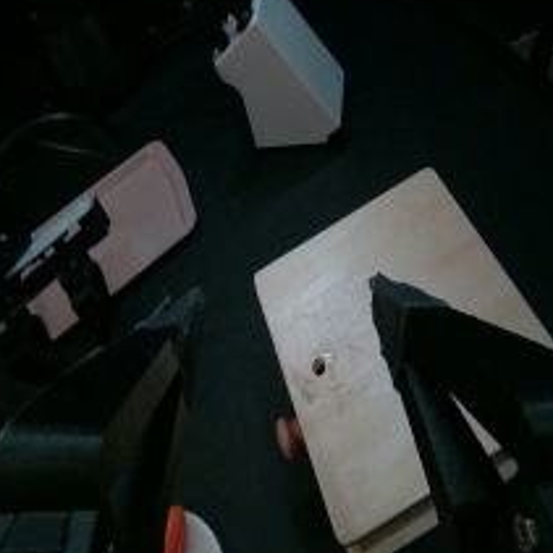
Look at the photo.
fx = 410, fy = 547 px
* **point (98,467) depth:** 7.0cm
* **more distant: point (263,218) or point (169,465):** Point (263,218)
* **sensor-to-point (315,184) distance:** 51.3cm
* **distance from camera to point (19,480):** 6.9cm
